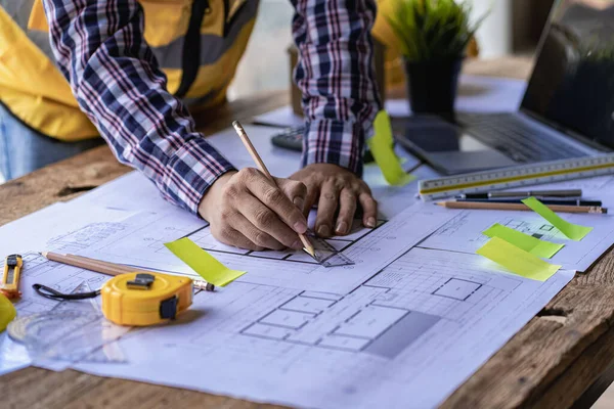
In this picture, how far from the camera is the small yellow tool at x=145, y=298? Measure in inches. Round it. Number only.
45
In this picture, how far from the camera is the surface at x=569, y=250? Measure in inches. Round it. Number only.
52
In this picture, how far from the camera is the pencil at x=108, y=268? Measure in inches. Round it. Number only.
50
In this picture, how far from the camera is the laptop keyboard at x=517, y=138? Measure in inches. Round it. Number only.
69
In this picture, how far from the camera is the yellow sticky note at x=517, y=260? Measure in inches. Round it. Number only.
50
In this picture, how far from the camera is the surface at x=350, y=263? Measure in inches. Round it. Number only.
51
